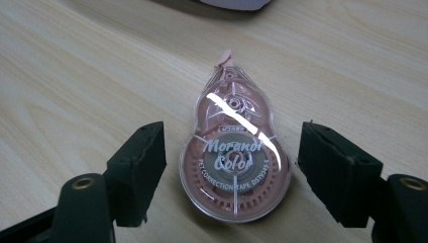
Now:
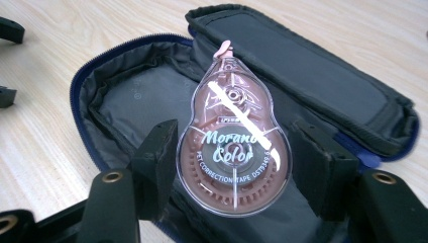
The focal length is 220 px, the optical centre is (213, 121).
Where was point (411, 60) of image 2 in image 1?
out of view
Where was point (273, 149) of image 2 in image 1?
moved
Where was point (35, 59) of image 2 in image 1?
out of view
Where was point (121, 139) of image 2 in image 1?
out of view
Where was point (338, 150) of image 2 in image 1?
on the gripper
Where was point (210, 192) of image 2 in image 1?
moved
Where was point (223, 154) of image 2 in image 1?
moved
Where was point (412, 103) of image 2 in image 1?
out of view
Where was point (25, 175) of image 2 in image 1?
out of view
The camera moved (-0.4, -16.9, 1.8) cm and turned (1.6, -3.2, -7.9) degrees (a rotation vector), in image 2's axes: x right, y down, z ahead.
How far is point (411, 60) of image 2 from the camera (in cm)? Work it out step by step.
In image 1: out of view, so can't triangulate
Depth by eye ≈ 23.6 cm
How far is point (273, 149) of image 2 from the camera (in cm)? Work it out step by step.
In image 1: it moved, so can't triangulate
Depth by eye ≈ 8.8 cm
